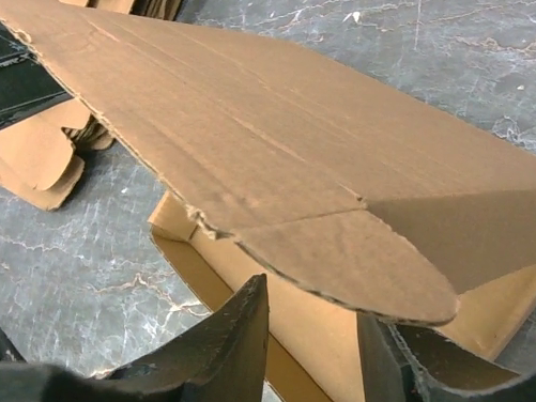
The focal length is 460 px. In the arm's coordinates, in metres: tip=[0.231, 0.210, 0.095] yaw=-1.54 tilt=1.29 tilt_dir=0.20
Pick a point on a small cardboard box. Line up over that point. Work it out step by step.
Small cardboard box: at (342, 190)
Going straight down, the gripper lands at: (406, 323)
Gap right in the image ≈ 0.033 m, after correcting for the viewing angle (in raw pixels, the point is left of the landing spot)
Gap up in the image ≈ 0.007 m
Image right, in the arm's axes = (cos(yaw), sin(yaw)) = (cos(-1.54), sin(-1.54)) = (0.031, -1.000)
Image up, in the arm's axes = (-sin(yaw), cos(yaw)) = (1.000, 0.031)
Move = gap right × image right + gap up × image up = 0.033 × (0.031, -1.000) + 0.007 × (1.000, 0.031) = (0.008, -0.033) m
Target = tip + move = (0.231, 0.210) + (0.008, -0.033) = (0.239, 0.177) m
Length of the move = √(0.008² + (-0.033)²) = 0.034 m
Lined up to begin with (within 0.02 m)? 0.034 ≥ 0.02, so no
